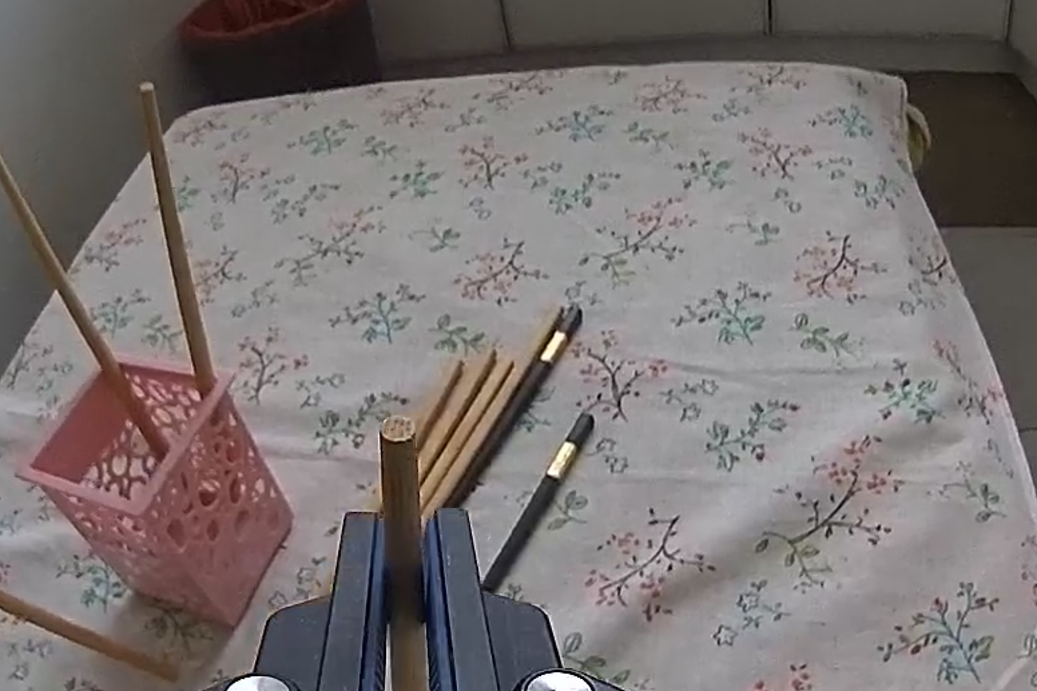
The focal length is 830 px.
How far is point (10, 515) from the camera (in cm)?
44.0
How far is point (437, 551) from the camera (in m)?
0.112
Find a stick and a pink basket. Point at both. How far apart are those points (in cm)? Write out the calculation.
Stick: pixel (59, 281), depth ~ 34.0 cm
Pink basket: pixel (193, 528), depth ~ 32.7 cm
Offset in the image plane ~ 12.2 cm
Depth offset = 34.0 - 32.7 = 1.3 cm
Straight-line distance = sqrt(offset in the image plane**2 + depth offset**2) = sqrt(12.2**2 + 1.3**2) = 12.3 cm
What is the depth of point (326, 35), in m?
0.966
